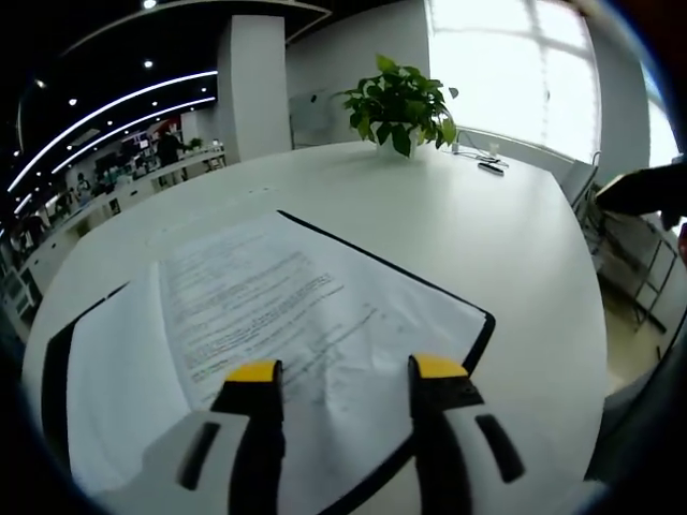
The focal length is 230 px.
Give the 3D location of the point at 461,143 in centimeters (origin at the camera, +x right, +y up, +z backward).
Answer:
(111.3, 110.6, -177.7)

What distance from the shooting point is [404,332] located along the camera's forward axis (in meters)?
0.13

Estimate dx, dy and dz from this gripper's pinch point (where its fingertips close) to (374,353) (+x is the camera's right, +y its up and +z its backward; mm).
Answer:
(13, 3, -6)

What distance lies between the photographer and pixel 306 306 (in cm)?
15.7

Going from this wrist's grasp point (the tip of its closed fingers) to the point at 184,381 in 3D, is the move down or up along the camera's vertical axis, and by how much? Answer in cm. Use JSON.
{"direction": "down", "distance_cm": 2.1}

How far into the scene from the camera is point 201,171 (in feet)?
12.40

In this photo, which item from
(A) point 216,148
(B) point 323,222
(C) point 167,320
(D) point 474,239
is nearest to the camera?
(C) point 167,320

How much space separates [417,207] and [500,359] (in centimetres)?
25.8

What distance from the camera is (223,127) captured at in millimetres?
2207

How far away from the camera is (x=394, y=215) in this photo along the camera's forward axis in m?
0.31

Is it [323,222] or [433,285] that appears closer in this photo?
[433,285]

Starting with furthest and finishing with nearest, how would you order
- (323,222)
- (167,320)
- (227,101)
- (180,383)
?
(227,101) > (323,222) > (167,320) > (180,383)

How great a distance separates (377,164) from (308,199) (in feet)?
1.07

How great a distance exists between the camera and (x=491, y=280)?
0.18 meters

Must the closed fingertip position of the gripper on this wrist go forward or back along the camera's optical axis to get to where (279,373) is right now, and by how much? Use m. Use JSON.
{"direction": "back", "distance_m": 0.021}

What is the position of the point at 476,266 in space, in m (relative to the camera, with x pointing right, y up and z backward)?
(0.133, -0.009, -0.203)

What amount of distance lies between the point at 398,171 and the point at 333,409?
55.0 cm

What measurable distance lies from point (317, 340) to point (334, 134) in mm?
3131

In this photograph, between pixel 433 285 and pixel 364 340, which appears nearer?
pixel 364 340

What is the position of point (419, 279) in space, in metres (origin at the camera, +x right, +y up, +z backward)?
(0.065, -0.019, -0.192)

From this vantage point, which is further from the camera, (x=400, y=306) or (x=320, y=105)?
(x=320, y=105)

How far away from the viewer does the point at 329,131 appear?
2.77 m

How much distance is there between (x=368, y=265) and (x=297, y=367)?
0.11 m

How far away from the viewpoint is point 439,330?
0.13m

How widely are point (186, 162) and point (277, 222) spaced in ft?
7.97

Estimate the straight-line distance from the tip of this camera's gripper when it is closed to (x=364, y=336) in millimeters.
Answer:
22

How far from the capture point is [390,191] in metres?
0.39
